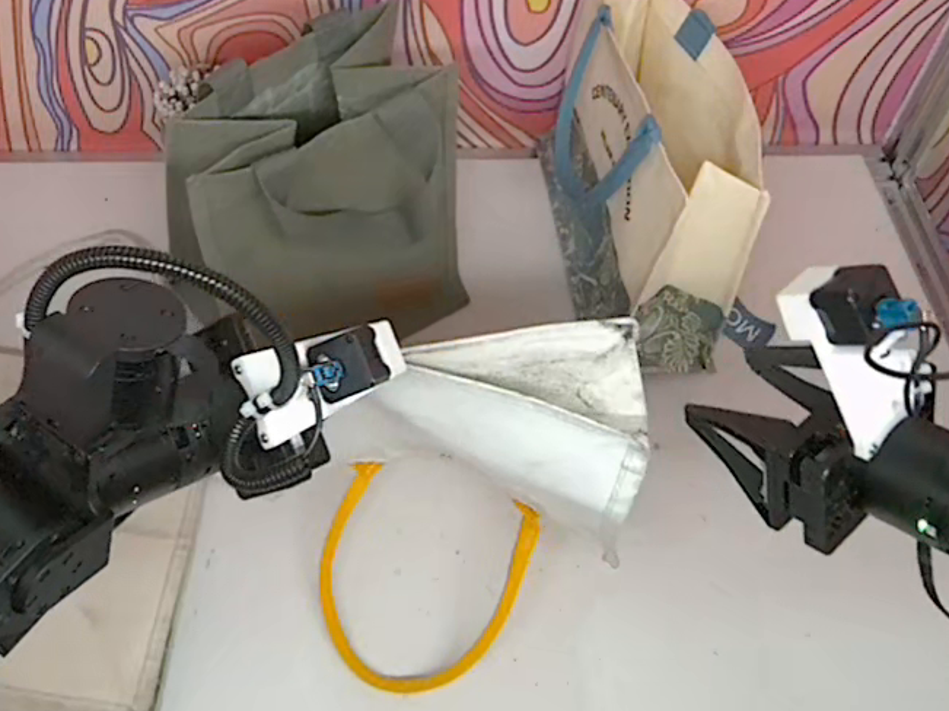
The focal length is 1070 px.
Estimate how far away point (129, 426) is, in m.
0.51
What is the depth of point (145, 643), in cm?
85.1
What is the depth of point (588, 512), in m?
0.68
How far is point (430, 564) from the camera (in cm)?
91.7
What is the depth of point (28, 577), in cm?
47.4
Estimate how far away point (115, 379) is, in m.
0.49
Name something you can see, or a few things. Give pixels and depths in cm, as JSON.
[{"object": "olive green fabric bag", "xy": [312, 168], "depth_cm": 84.3}, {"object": "beige bag blue handles", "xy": [656, 187], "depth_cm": 92.1}]
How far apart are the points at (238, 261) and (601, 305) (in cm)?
39.0
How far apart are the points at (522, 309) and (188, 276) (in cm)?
67.3
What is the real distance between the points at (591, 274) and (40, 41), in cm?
63.8
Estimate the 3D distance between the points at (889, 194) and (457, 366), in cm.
80.5
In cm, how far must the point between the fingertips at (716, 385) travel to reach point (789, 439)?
8.9
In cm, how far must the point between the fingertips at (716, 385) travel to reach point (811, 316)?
11.8
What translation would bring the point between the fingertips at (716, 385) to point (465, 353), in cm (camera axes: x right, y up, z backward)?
-14.5, 1.6, -2.8
